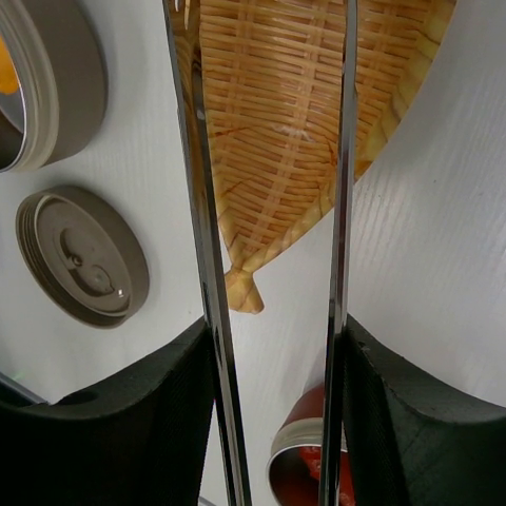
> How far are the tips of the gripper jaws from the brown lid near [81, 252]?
23.4cm
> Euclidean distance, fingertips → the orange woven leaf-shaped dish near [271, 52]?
11.8cm
